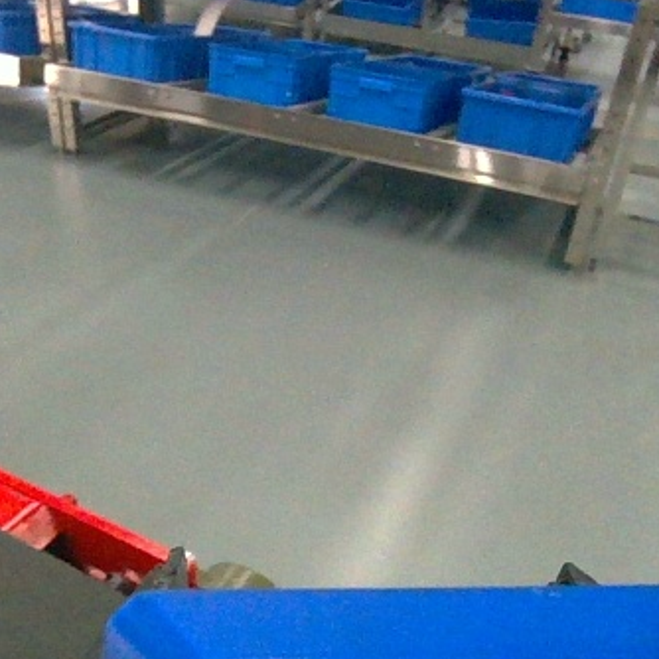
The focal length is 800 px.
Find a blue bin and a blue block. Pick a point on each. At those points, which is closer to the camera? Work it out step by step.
Blue bin: pixel (523, 113), depth ≈ 231.6 cm
Blue block: pixel (269, 70), depth ≈ 257.2 cm
Compare the depths: 231.6 < 257.2
Closer to the camera: blue bin
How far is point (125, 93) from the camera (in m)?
2.755
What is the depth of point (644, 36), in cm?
217.1
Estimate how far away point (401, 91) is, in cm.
244.8
